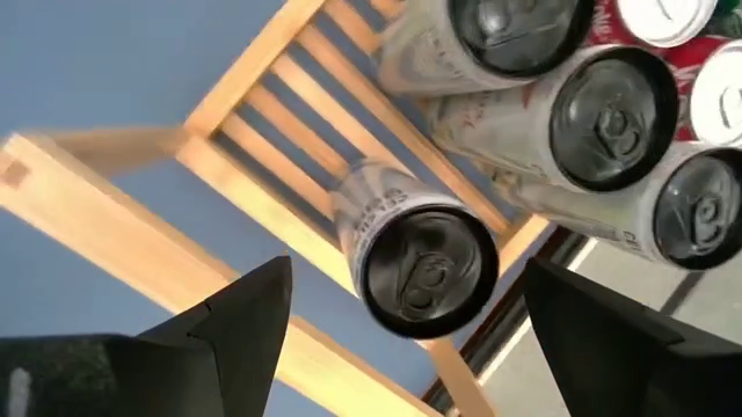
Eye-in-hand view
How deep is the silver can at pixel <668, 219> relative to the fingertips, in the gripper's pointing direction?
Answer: roughly 2.1 inches
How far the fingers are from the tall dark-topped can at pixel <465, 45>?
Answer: roughly 3.1 inches
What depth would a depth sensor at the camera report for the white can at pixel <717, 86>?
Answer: roughly 7.3 inches
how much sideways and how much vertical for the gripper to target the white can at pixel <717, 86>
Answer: right: 6.3 inches, then up: 1.9 inches
